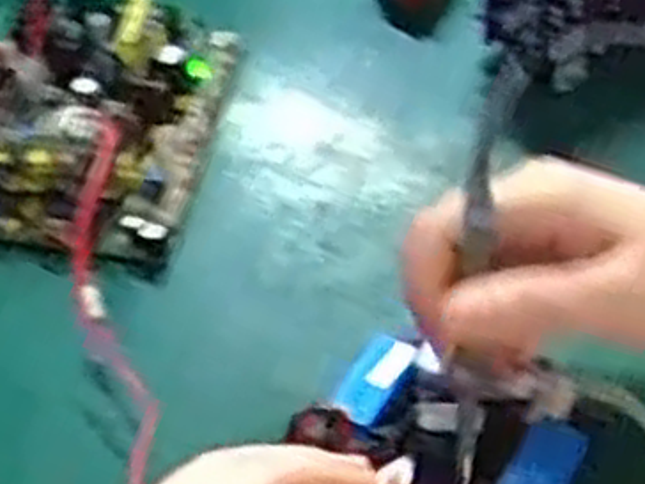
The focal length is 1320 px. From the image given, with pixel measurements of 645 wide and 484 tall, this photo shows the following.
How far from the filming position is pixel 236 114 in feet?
1.894

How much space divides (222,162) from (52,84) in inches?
3.20

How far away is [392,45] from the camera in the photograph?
1.983 feet

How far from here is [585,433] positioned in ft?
1.479

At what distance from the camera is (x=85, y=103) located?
0.567m

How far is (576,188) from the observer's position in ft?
1.383

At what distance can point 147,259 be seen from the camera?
0.532 meters

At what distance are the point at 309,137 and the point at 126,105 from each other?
0.079 metres

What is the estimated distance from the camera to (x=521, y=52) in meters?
0.566

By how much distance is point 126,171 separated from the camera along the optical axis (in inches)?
21.59

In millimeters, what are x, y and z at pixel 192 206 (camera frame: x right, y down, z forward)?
(-54, -15, 549)

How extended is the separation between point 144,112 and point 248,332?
0.113 meters

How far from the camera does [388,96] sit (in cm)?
58.4

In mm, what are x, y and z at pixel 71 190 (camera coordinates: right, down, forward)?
(-102, -21, 546)

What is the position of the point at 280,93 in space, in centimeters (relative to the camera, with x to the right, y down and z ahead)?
(-1.8, -6.6, 58.6)

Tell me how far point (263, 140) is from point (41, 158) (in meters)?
0.096

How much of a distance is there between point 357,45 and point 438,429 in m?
0.219
